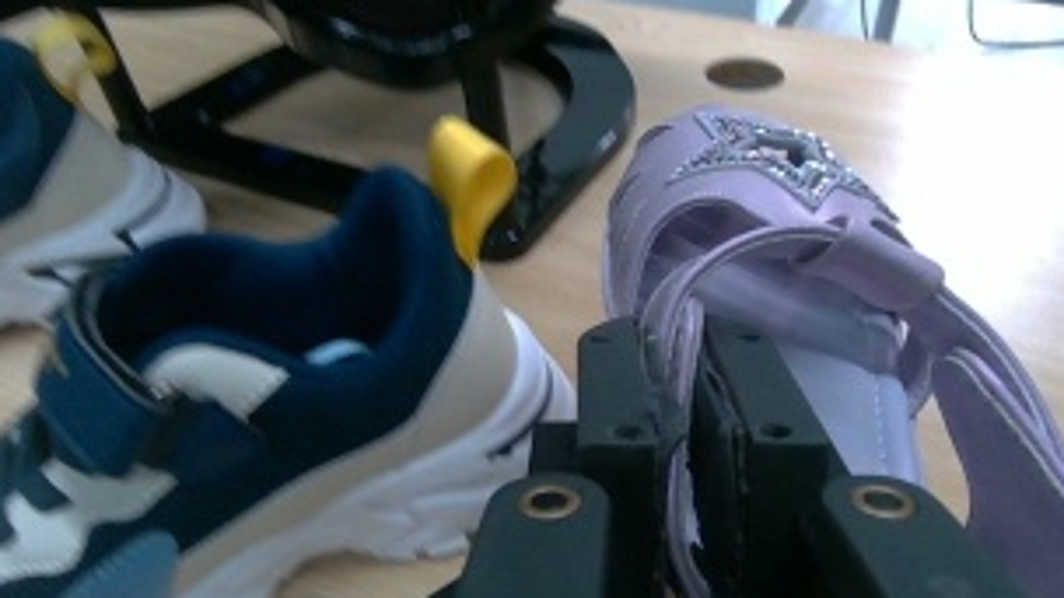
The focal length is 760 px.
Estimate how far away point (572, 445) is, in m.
0.088
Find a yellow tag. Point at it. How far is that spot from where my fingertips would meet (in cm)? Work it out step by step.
Where the fingertips would meet: pixel (663, 393), depth ≈ 11.2 cm
Yellow tag: pixel (474, 173), depth ≈ 19.6 cm
Forward = object depth - fingertip depth = 19.6 - 11.2 = 8.4 cm
Right of the fingertips ≈ -4.2 cm
Down from the fingertips ≈ -5.1 cm
Straight-line distance = sqrt(forward^2 + right^2 + down^2) = sqrt(8.4^2 + (-4.2)^2 + (-5.1)^2) = 10.7 cm
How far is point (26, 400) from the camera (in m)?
0.294
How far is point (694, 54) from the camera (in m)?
0.503
